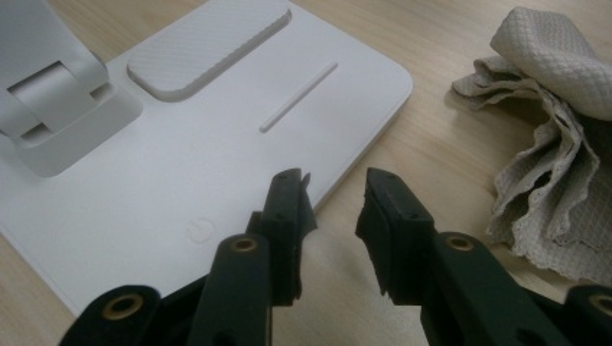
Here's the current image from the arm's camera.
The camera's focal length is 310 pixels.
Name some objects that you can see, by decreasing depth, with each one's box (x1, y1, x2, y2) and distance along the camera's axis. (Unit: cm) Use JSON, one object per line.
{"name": "beige cloth", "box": [452, 7, 612, 285], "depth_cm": 12.3}
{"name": "white plastic stand", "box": [0, 4, 413, 313], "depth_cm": 11.7}
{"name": "white plastic stand", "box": [0, 0, 141, 177], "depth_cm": 10.9}

